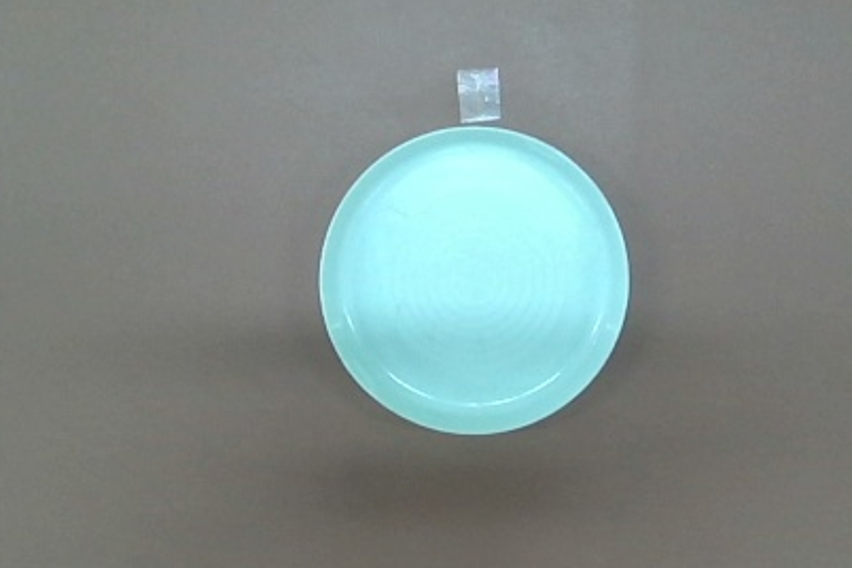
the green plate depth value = 0.501 meters.
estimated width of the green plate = 0.184 meters.
